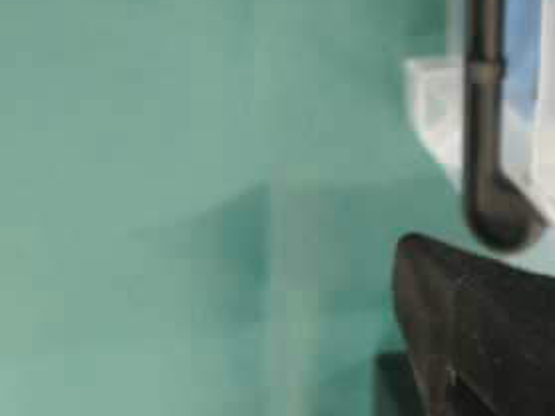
Q: Is the spot at pixel (546, 359) set back farther from the camera than the spot at pixel (12, 269)?
A: no
Q: Is the spot at pixel (30, 98) set back farther from the camera than the spot at pixel (374, 293)?
A: yes
Q: Quick check: how far is the spot at pixel (374, 293) from the spot at pixel (546, 359)?
A: 4.3 cm
Q: Camera distance of the spot at pixel (48, 215)?
A: 40.1 cm
Q: Tell me how far into the scene the spot at pixel (110, 251) sits, measured from the camera.
A: 41.1 cm
Q: How far back from the lens is the spot at pixel (325, 78)?
A: 40.1 cm
